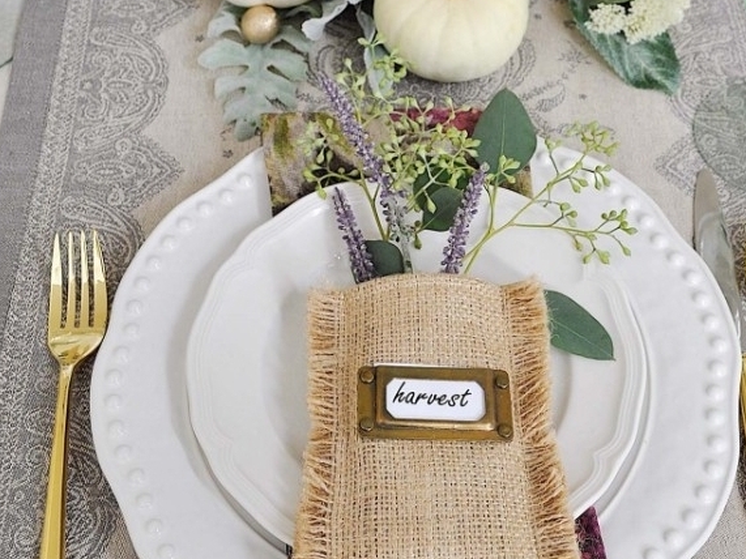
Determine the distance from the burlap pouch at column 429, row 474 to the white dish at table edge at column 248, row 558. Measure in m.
0.080
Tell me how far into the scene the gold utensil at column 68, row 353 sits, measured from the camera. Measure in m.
0.779
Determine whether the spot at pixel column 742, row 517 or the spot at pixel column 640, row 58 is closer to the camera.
spot at pixel column 742, row 517
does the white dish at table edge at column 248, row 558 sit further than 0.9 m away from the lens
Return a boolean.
false
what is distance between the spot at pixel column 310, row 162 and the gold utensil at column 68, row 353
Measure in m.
0.140
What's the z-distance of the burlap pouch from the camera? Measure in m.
0.692
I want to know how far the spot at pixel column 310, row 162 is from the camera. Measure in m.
0.829
